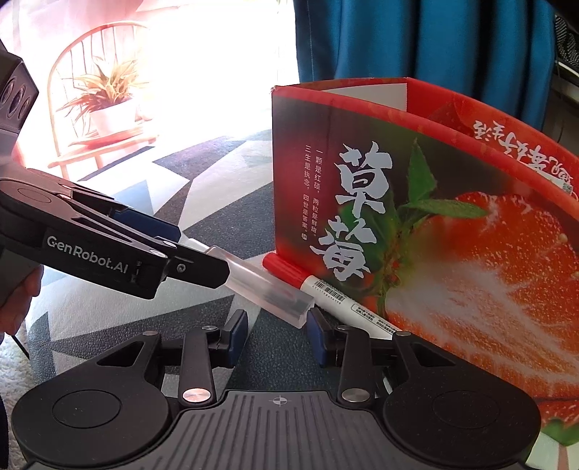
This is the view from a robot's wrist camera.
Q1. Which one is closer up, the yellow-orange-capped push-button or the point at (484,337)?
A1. No yellow-orange-capped push-button visible

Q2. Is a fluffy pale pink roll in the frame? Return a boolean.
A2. False

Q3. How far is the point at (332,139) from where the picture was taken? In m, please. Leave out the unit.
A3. 0.114

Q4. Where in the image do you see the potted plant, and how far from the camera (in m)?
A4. (105,105), 0.541 m

